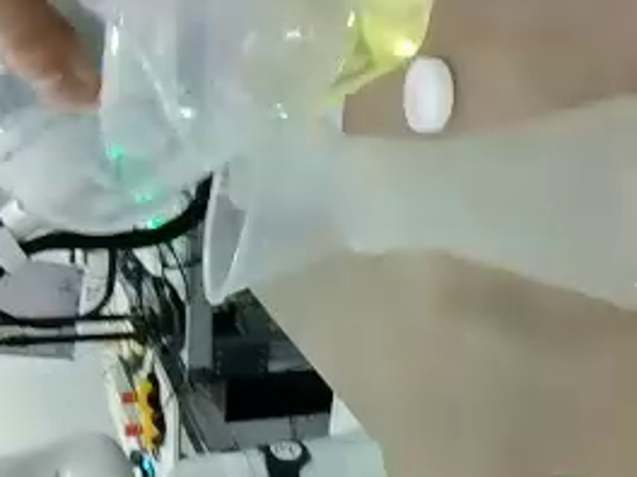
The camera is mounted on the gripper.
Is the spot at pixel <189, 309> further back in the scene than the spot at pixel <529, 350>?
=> Yes
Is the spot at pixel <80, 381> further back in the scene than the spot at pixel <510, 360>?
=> Yes
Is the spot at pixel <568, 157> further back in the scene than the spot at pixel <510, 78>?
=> No
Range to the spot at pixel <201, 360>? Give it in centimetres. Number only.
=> 206.5
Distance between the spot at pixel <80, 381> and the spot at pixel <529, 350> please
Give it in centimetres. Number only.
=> 318.7
